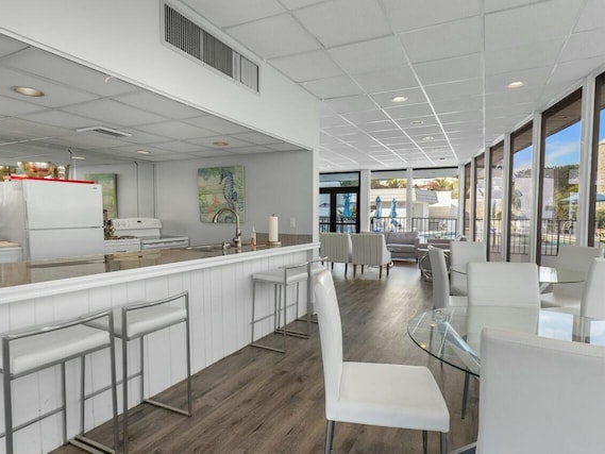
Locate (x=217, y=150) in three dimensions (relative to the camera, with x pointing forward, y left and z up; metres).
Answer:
(4.55, 1.09, 0.98)

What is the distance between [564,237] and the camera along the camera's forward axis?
4.58 metres

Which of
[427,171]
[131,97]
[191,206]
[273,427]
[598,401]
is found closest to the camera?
[598,401]

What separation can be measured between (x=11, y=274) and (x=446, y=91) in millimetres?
4322

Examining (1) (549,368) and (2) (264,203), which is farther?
(2) (264,203)

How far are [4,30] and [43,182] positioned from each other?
262cm

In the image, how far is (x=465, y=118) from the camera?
17.6ft

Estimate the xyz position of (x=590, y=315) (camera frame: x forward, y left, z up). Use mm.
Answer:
(2530, -2081, -637)

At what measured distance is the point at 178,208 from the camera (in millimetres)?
5543

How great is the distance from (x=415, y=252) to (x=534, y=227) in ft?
12.6

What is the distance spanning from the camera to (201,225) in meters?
5.37

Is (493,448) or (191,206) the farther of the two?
(191,206)

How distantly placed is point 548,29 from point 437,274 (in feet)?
7.12

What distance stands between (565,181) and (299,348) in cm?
397

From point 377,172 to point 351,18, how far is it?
9.12 m

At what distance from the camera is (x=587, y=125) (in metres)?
3.83

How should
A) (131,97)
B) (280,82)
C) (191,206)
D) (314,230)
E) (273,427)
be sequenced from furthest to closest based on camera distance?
(191,206) > (314,230) > (280,82) > (131,97) > (273,427)

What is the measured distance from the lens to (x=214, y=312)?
305cm

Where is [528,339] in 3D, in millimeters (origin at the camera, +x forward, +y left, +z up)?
(864, -557, -277)

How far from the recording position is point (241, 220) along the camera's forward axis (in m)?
4.89

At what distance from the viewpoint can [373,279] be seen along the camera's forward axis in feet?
23.0

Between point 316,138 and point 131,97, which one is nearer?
point 131,97

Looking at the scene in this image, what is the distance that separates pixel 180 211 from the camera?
5534mm
